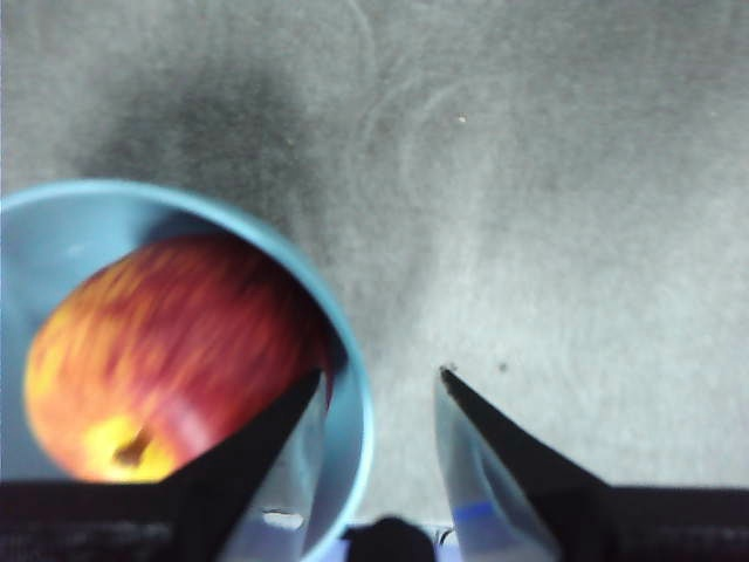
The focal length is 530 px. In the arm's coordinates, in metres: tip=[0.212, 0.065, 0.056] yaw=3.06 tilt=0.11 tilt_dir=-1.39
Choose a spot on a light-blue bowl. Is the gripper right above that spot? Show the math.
Light-blue bowl: at (66, 228)
Spot straight below the gripper: (387, 314)
Offset right in the image ≈ -0.090 m
Offset up in the image ≈ 0.034 m
Image right, in the arm's axes = (cos(yaw), sin(yaw)) = (cos(3.06), sin(3.06)) = (-0.997, 0.082)
Image up, in the arm's axes = (-sin(yaw), cos(yaw)) = (-0.082, -0.997)
Move = offset right · image right + offset up · image up = -0.090 · (-0.997, 0.082) + 0.034 · (-0.082, -0.997) = (0.087, -0.041) m
New position = tip + move = (0.212, 0.065) + (0.087, -0.041) = (0.299, 0.024) m
Length of the move = √(0.087² + (-0.041)²) = 0.096 m
Lined up (within 0.02 m)? 0.096 ≥ 0.02, so no
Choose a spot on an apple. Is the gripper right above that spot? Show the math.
Apple: at (172, 345)
Spot straight below the gripper: (387, 314)
Offset right in the image ≈ -0.044 m
Offset up in the image ≈ 0.016 m (measured parallel to the ground, though from here the point appears below the landing spot)
Image right, in the arm's axes = (cos(yaw), sin(yaw)) = (cos(3.06), sin(3.06)) = (-0.997, 0.082)
Image up, in the arm's axes = (-sin(yaw), cos(yaw)) = (-0.082, -0.997)
Move = offset right · image right + offset up · image up = -0.044 · (-0.997, 0.082) + 0.016 · (-0.082, -0.997) = (0.043, -0.020) m
New position = tip + move = (0.212, 0.065) + (0.043, -0.020) = (0.255, 0.045) m
Length of the move = √(0.043² + (-0.020)²) = 0.047 m
Lined up (within 0.02 m)? 0.047 ≥ 0.02, so no
